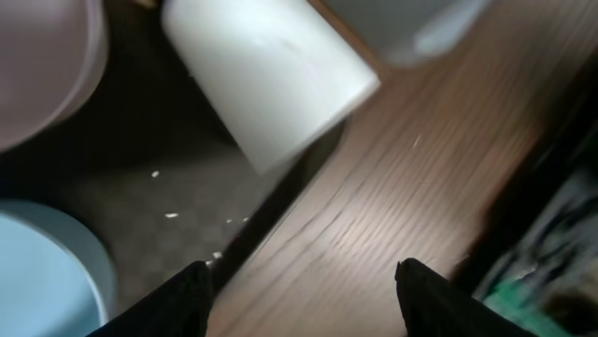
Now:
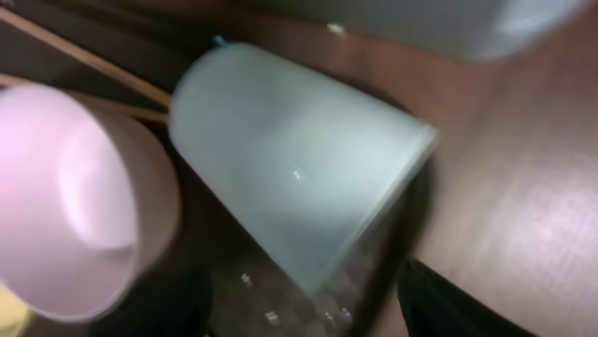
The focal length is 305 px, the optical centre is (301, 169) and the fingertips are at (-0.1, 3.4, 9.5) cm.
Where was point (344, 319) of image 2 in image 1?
[240, 223]
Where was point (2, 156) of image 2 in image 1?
out of view
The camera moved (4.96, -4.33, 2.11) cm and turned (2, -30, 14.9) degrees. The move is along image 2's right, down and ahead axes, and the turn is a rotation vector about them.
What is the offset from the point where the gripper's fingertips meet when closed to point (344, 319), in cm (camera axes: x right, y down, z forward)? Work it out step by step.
Same point in image 1: (240, 223)
Lens distortion: small
With the camera's turn undone = (240, 223) rotated by (-2, 30, -14.9) degrees = (421, 230)
Disparity in y = 230 - 319 = -89 px
Pixels from centre = 230 - 169 = 61 px
Depth = (focal length * move down - pixels from centre * move ahead) / disparity = (305 * (-4.33) - 61 * 2.11) / (-89) = (-1320.65 - 128.71) / (-89) = -1449.36 / (-89) = 16.3 cm
Right of the camera = (x - centre x) * depth / focal length = (344 - 301) * 16.3 / 305 = 2.3 cm
Down from the camera = (y - centre y) * depth / focal length = (319 - 169) * 16.3 / 305 = 8.0 cm
From the fingertips = (right, down, depth) - fingertips = (2.3, 8.0, 16.3) - (-0.1, 3.4, 9.5) = (2.4, 4.6, 6.8) cm
Between the fingers? no
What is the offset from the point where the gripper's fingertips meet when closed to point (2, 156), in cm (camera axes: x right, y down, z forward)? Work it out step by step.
Same point in image 1: out of view, so can't triangulate
Estimated depth: about 16.5 cm
Right of the camera: about -16.4 cm
Down from the camera: about -0.7 cm
From the fingertips = (right, down, depth) - fingertips = (-16.4, -0.7, 16.5) - (-0.1, 3.4, 9.5) = (-16.3, -4.1, 7.0) cm
Between the fingers? no
